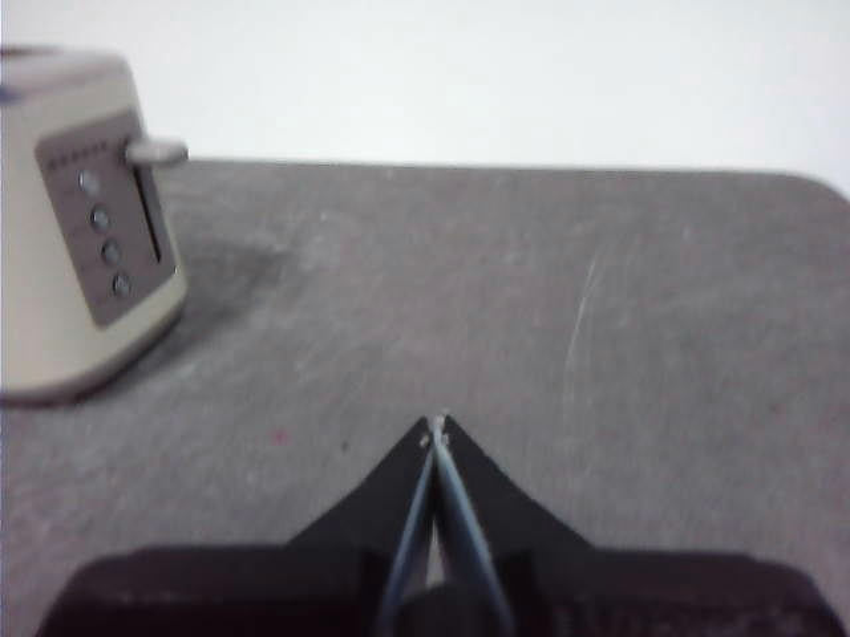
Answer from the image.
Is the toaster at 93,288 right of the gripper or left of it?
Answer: left
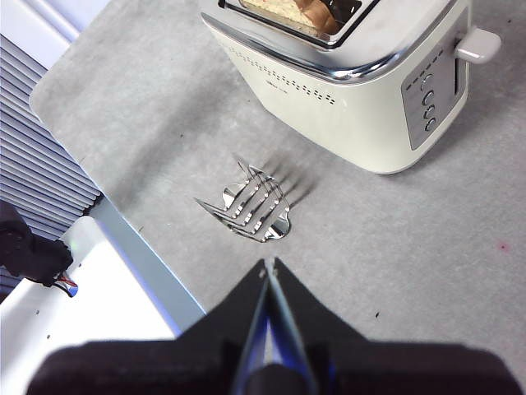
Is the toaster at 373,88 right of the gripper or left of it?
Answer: right
